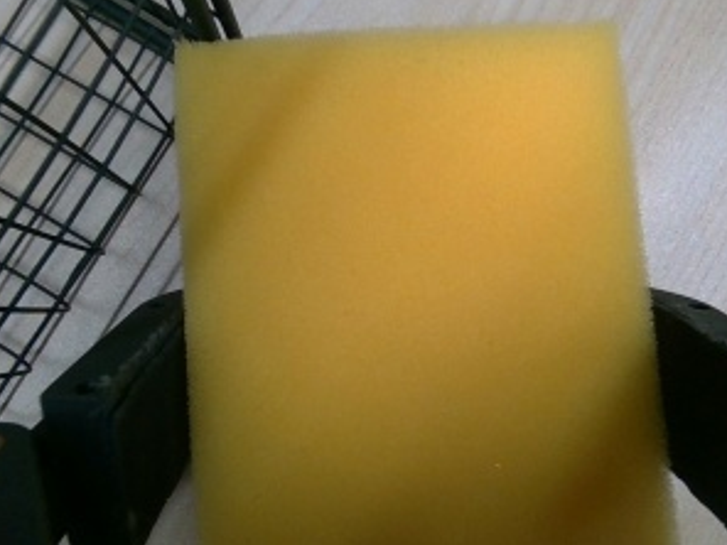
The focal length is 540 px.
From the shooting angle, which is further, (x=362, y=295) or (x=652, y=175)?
(x=652, y=175)

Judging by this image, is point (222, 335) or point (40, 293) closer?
point (222, 335)

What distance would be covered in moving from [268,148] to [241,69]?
0.01 metres

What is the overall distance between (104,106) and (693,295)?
127 mm

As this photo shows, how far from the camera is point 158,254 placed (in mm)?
107

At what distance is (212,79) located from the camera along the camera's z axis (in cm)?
7.0

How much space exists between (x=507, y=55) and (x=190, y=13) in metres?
0.05

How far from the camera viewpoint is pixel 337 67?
0.249ft

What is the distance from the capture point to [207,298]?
0.225 feet

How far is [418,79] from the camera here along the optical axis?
0.262ft

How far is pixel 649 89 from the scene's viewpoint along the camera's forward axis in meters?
0.11

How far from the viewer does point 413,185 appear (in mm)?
70

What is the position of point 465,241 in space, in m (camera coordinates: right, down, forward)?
(0.013, -0.004, 0.069)

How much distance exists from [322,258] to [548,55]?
48 mm

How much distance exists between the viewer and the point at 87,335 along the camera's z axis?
105 millimetres

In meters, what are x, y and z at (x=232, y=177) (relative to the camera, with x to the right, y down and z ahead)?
(-0.017, -0.012, 0.069)

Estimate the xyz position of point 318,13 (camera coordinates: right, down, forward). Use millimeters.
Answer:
(-9, -54, 112)

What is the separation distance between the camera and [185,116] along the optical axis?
70mm

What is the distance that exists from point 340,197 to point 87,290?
2.54 inches

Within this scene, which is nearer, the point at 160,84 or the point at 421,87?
the point at 421,87

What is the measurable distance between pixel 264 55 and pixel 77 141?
0.191ft
